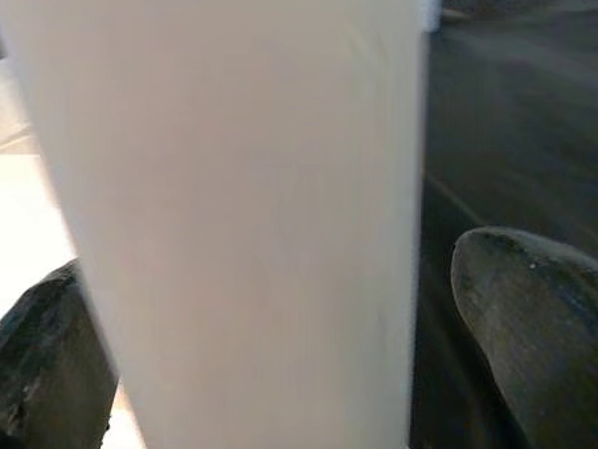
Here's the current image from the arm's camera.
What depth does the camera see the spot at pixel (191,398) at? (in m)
0.067 m
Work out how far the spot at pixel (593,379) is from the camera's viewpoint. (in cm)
6.9 cm
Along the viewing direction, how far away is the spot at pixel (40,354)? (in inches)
2.5 in
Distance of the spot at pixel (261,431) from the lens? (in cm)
6.5 cm
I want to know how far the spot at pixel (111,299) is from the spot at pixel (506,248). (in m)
0.061 m
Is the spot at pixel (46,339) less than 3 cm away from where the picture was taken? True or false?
False
